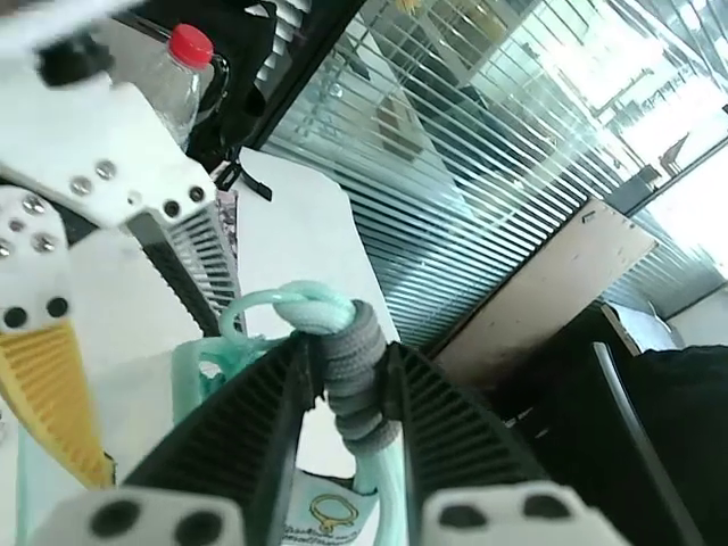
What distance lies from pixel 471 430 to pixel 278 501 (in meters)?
0.038

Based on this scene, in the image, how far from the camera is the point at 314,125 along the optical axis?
2.912 ft

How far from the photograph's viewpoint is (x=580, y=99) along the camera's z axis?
101.4cm

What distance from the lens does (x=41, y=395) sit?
0.155 metres

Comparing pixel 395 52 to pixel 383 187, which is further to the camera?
pixel 383 187

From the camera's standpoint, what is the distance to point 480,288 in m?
1.450

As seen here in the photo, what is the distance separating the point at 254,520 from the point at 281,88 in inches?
28.95

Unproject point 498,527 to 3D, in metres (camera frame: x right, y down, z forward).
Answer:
(0.017, 0.036, 0.073)

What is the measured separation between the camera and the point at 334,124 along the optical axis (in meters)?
0.903

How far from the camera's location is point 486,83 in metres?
0.929

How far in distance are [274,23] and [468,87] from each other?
47.7cm

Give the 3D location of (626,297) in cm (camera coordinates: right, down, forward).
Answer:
(79.6, 7.6, 163.3)

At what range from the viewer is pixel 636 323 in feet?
5.172

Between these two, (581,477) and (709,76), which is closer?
(581,477)

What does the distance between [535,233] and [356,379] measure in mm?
1260

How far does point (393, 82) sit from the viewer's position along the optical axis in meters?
0.874

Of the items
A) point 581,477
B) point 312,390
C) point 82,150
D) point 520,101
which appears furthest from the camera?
point 520,101

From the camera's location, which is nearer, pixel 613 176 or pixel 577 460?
pixel 577 460

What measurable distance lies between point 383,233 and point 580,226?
0.470 meters

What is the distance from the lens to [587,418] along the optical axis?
2.539 feet

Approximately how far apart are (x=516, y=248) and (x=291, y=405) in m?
1.298

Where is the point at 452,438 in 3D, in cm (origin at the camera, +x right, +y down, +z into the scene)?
(1.5, 3.1, 9.8)

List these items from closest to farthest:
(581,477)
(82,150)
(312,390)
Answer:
(312,390), (82,150), (581,477)
